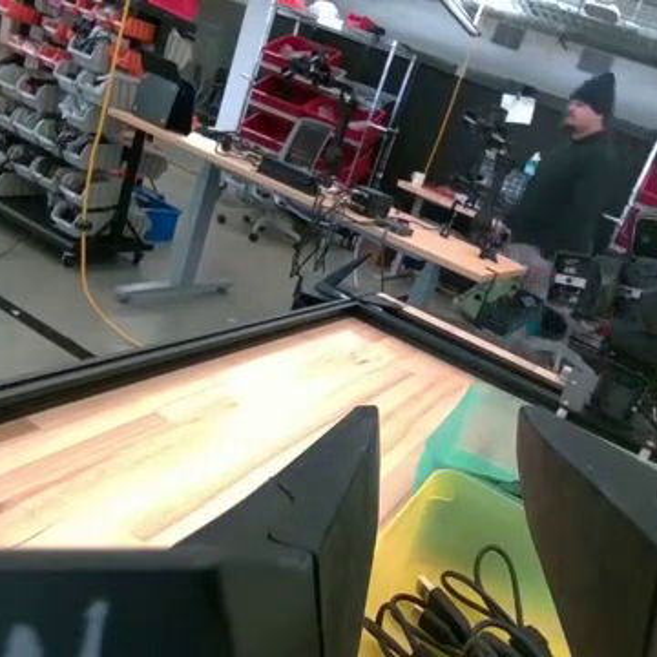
how much do we translate the arm in the plane normal to the approach direction to target the yellow bin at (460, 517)
Reply in plain English.
In the plane perpendicular to the gripper's axis, the tool must move to align with the yellow bin by 0.028 metres to the right and 0.183 metres down.
Tell me whether the jaws would still fall short of the yellow bin once pushed 0.4 metres along their axis. (yes/no)
no
